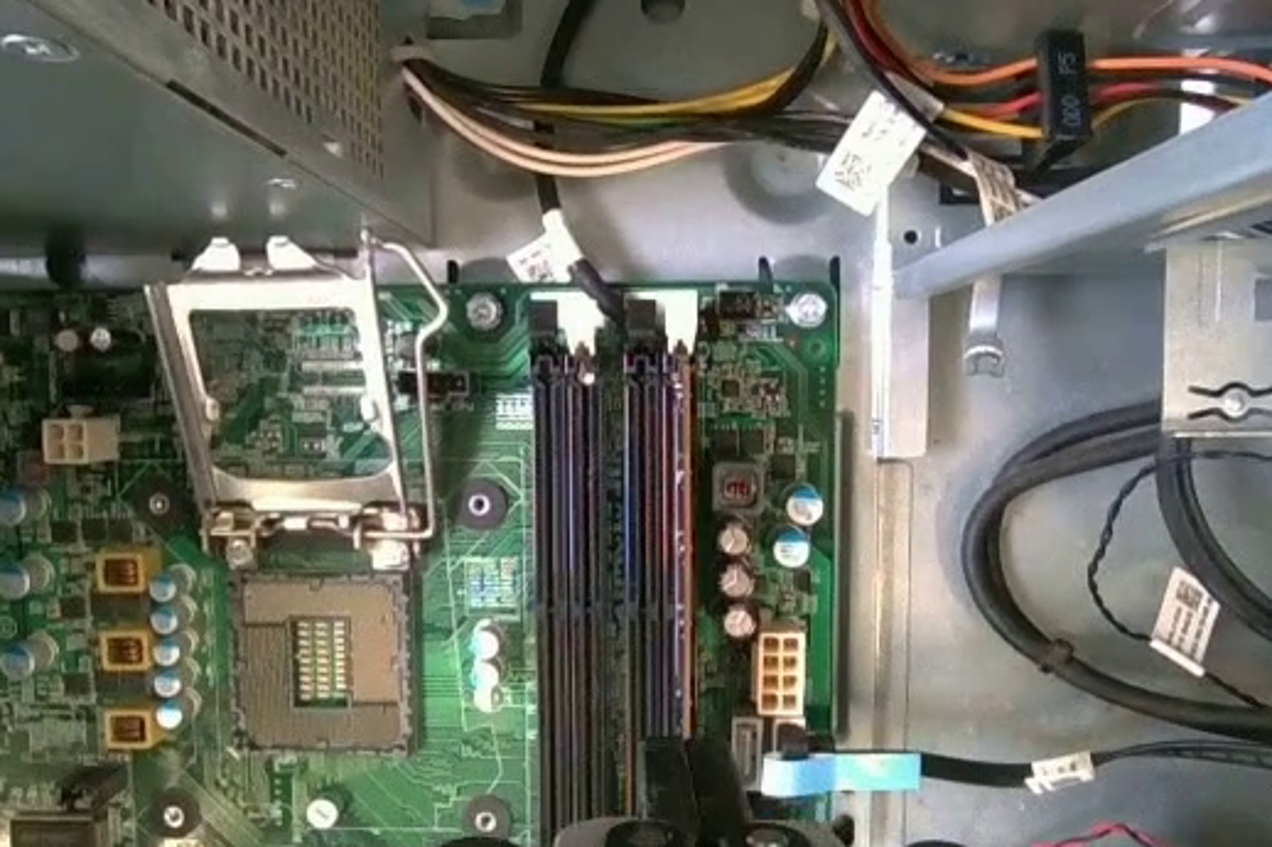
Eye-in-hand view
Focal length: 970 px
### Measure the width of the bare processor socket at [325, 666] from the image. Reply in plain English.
A grasp on the bare processor socket at [325, 666] requires a jaw opening of about 4 centimetres.

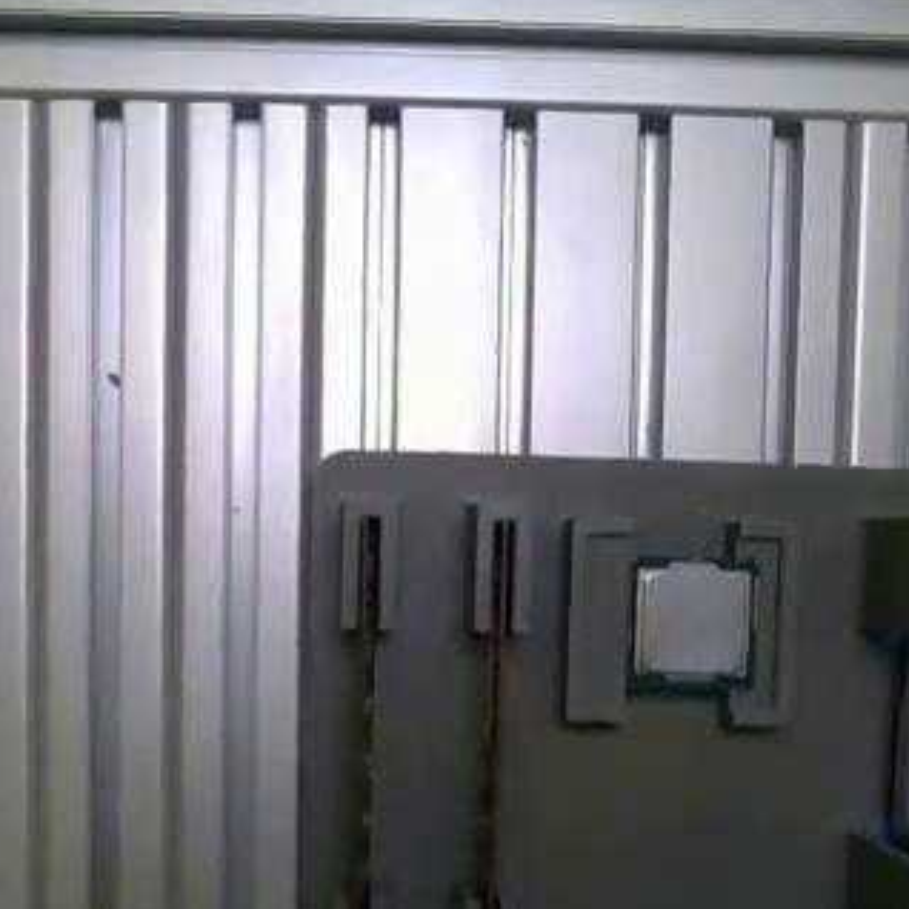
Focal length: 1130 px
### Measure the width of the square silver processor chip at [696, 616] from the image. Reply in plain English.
A grasp on the square silver processor chip at [696, 616] requires a jaw opening of about 3 centimetres.

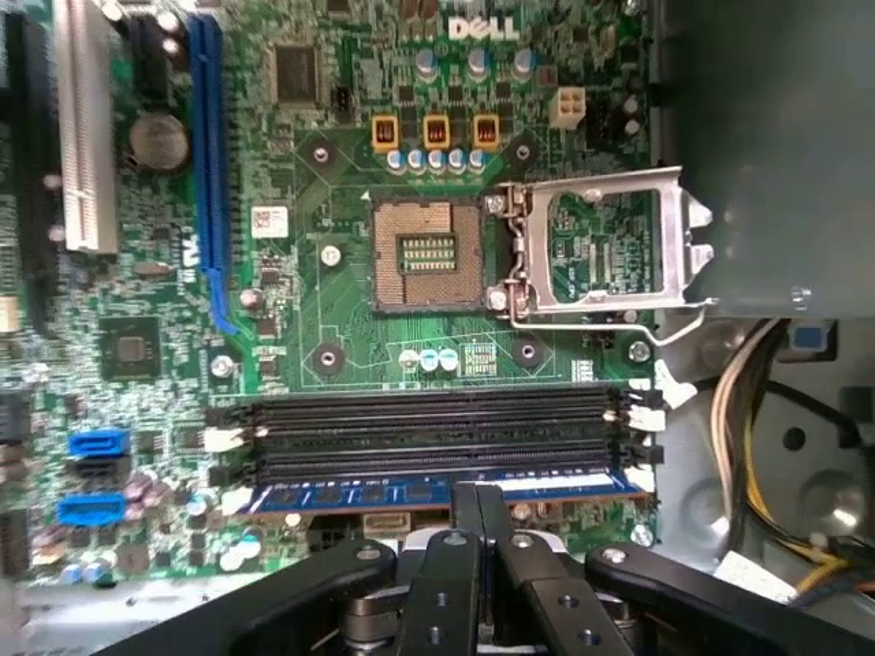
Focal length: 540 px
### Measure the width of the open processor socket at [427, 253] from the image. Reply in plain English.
A grasp on the open processor socket at [427, 253] requires a jaw opening of about 4 centimetres.

